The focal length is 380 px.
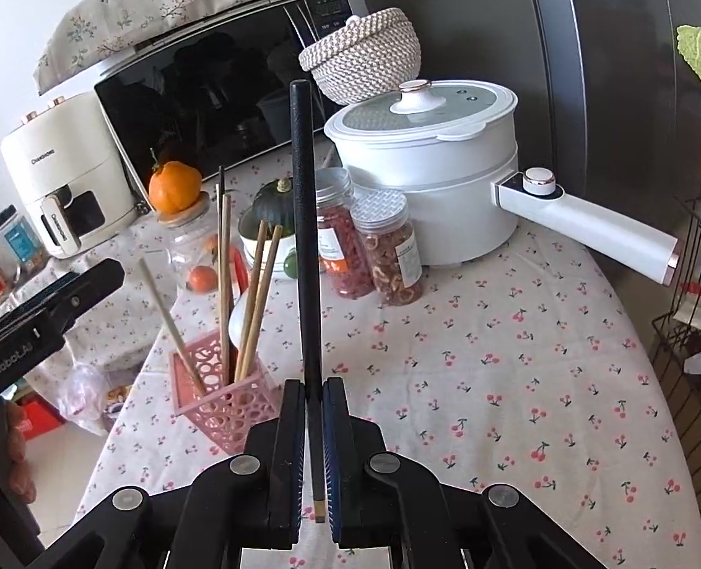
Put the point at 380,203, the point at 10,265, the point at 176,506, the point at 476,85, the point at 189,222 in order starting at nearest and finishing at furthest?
the point at 176,506 < the point at 380,203 < the point at 476,85 < the point at 189,222 < the point at 10,265

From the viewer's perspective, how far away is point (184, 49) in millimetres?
466

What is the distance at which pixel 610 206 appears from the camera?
1.813ft

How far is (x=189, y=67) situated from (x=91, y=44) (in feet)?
0.54

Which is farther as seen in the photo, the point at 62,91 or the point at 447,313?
the point at 62,91

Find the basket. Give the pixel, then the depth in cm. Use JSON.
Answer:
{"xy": [219, 401], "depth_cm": 27.2}

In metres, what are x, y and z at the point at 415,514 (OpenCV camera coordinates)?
(0.013, 0.043, 0.062)

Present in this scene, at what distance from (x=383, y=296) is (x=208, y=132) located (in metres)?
0.40

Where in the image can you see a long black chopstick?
(303, 229)

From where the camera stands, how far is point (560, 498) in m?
0.22

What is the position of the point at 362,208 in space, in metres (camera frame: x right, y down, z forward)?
(0.013, -0.076, 0.377)

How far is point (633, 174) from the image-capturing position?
0.55m

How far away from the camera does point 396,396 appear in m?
0.34

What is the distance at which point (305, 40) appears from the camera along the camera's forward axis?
0.52 meters

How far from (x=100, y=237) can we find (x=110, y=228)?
1.06 inches

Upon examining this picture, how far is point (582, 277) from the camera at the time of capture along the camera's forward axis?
1.242ft

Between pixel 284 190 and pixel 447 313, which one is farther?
pixel 284 190

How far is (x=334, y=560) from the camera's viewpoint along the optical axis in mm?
232

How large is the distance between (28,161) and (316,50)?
539mm
